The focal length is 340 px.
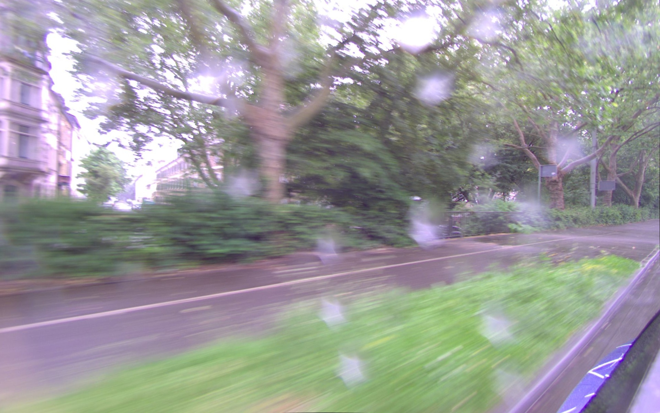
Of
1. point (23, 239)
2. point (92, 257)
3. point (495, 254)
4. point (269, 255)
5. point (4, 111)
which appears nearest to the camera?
point (23, 239)

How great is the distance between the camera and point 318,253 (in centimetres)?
765

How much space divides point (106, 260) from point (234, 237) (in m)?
2.13

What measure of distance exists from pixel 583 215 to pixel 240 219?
78.4ft

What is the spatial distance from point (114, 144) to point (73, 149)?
34.6 meters

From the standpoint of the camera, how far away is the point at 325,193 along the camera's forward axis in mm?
10194

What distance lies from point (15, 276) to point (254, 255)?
356cm

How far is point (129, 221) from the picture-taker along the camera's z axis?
554 cm

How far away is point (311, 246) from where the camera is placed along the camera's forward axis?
7.82m

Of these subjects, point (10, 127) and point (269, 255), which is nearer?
point (269, 255)

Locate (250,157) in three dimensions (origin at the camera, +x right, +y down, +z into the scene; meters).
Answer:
(-2.02, -1.17, 9.19)

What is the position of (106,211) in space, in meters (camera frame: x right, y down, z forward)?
(-3.47, 0.14, 5.40)

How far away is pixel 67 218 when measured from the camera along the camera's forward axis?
498cm

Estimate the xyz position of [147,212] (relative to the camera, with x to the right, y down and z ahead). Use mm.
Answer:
(-3024, 161, 5786)

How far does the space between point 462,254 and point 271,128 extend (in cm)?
561

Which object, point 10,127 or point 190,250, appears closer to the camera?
point 190,250

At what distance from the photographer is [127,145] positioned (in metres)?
25.4

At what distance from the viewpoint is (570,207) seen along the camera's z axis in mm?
23446

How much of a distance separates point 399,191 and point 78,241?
746 cm

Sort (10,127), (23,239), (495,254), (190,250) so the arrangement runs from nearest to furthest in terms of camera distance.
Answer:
1. (23,239)
2. (190,250)
3. (495,254)
4. (10,127)

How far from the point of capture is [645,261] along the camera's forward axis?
8.33 m

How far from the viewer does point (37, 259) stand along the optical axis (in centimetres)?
481

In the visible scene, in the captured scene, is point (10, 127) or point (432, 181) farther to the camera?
point (10, 127)
